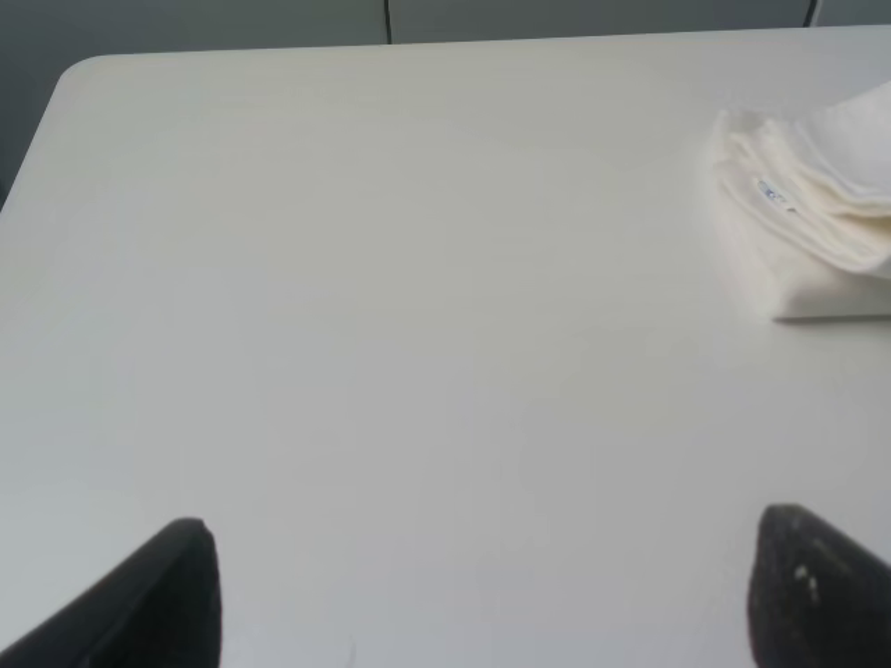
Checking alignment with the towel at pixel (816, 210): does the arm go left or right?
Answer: right
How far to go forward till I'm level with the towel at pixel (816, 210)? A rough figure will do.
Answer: 37 cm
